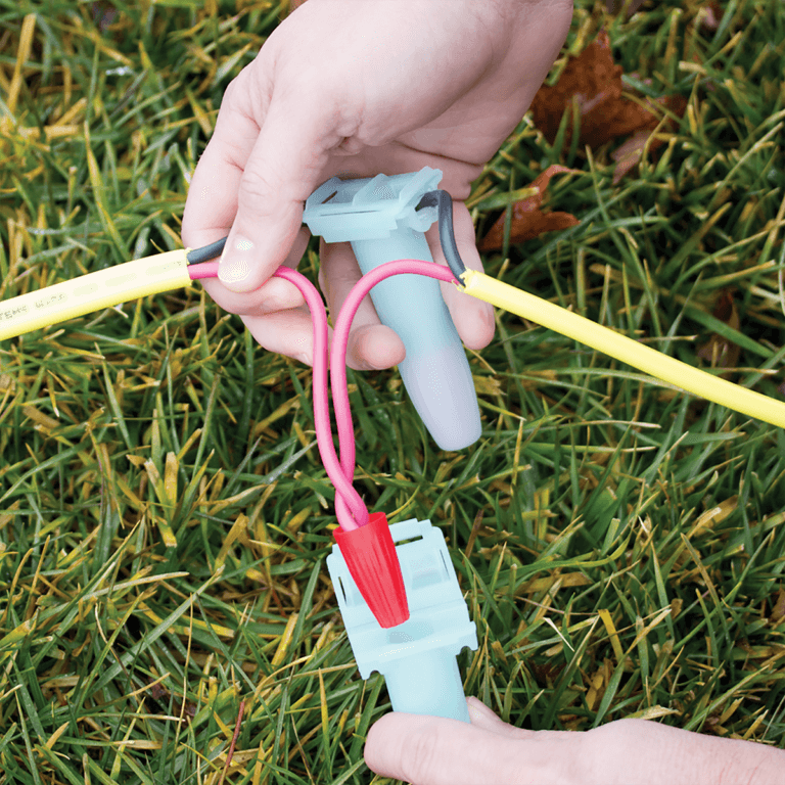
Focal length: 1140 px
(1) From where this photo was taken, how far away is the light blue plastic connector at (405, 295)? [m] Round it.
Solution: In camera coordinates, the light blue plastic connector at (405, 295) has a depth of 0.35m.
(2) How much distance lies between the light blue plastic connector at (405, 295) and the red twist-on connector at (375, 568), point to point? [m] Round it.
Solution: The light blue plastic connector at (405, 295) and the red twist-on connector at (375, 568) are 0.09m apart.
(3) What is the depth value of the red twist-on connector at (375, 568)? [m] Round it.
Solution: The z-distance from the camera to the red twist-on connector at (375, 568) is 0.30m.
(4) The spot at pixel (323, 637) or the brown dead leaf at (597, 100), which one's closer?
Solution: For the brown dead leaf at (597, 100) versus the spot at pixel (323, 637), closer to the camera is the spot at pixel (323, 637).
